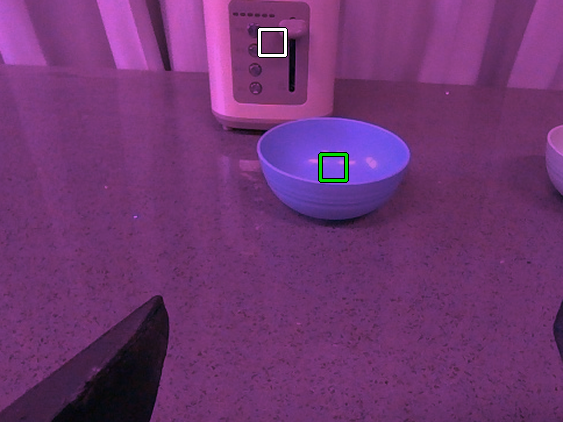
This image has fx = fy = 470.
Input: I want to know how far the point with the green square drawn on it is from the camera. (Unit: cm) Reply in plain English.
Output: It's 47.5 centimeters away.
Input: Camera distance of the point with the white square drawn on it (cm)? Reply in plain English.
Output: The depth is 50.0 centimeters.
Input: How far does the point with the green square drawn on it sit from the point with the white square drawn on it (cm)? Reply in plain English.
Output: Straight line: 15.2 centimeters.
